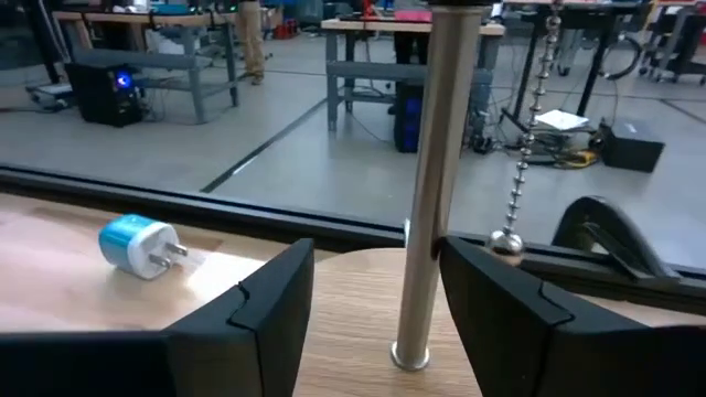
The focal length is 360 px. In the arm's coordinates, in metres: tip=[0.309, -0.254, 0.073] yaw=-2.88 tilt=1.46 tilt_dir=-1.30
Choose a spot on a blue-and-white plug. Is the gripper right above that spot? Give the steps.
Blue-and-white plug: pixel (138, 245)
Where the gripper would land: (383, 374)
Gap right in the picture ≈ -0.136 m
Gap up in the picture ≈ 0.083 m
Picture right, in the arm's axes = (cos(yaw), sin(yaw)) = (cos(-2.88), sin(-2.88)) = (-0.966, -0.259)
Picture up, in the arm's axes = (-sin(yaw), cos(yaw)) = (0.259, -0.966)
Move = gap right * picture right + gap up * picture up = -0.136 * (-0.966, -0.259) + 0.083 * (0.259, -0.966) = (0.153, -0.045) m
Target = tip + move = (0.309, -0.254) + (0.153, -0.045) = (0.462, -0.299) m
Length of the move = sqrt(0.153^2 + (-0.045)^2) = 0.159 m
Lined up (within 0.02 m)? 0.159 >= 0.02, so no
